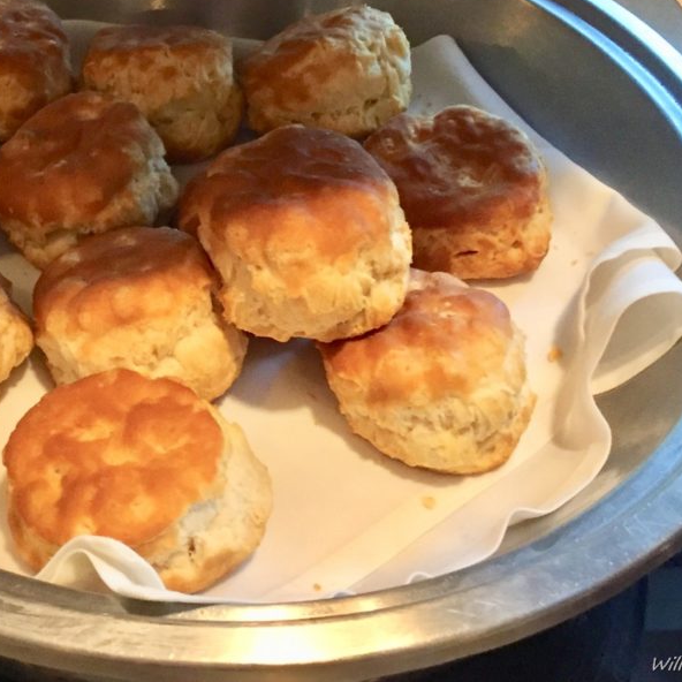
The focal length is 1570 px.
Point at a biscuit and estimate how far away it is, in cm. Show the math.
Location: (135, 478)
Endpoints: (8, 442), (267, 512)
Apparent size = √((267 − 8)² + (512 − 442)²) = 268 px
Physical size ≈ 7.4 cm
Distance from the camera = focal length × physical size ÷ apparent size = 1570 × 7.4 ÷ 268 = 43.4 cm
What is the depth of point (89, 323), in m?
0.470
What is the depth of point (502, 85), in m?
0.589
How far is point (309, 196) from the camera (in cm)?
47.2
